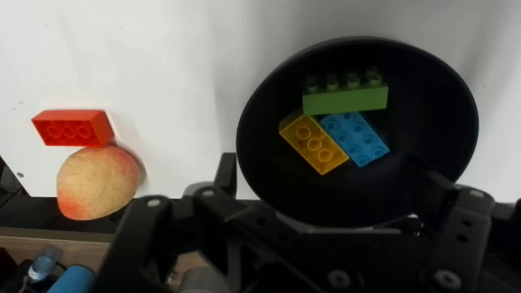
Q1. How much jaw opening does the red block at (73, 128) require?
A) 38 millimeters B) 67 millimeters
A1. A) 38 millimeters

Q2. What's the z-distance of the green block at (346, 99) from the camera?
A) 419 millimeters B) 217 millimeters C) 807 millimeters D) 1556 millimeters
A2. B) 217 millimeters

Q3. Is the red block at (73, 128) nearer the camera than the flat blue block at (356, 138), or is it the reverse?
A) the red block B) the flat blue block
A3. B) the flat blue block

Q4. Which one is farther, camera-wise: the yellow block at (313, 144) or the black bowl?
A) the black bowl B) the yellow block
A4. B) the yellow block

